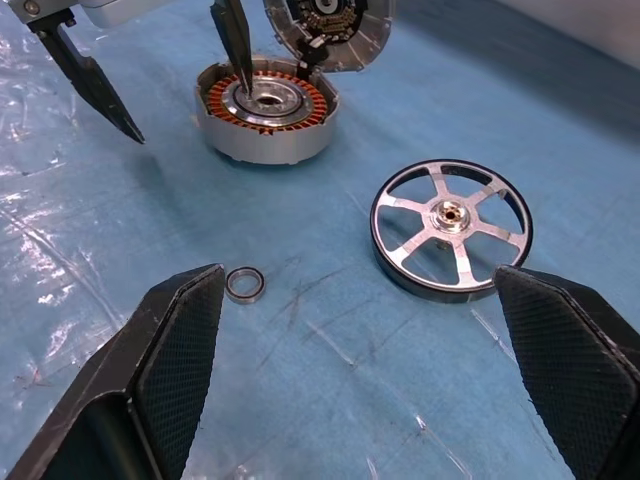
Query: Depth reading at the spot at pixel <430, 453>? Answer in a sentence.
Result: The camera is separated from the spot at pixel <430, 453> by 0.160 metres.
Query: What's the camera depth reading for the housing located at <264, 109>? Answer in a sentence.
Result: Relative to the camera, the housing located at <264, 109> sits at a depth of 0.250 metres.
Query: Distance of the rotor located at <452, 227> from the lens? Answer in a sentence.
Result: In this image, the depth of the rotor located at <452, 227> is roughly 0.211 metres.
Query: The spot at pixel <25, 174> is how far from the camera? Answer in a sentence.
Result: Relative to the camera, the spot at pixel <25, 174> sits at a depth of 0.229 metres.
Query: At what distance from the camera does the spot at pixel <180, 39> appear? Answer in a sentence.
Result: From the viewpoint of this photo, the spot at pixel <180, 39> is 0.367 metres away.
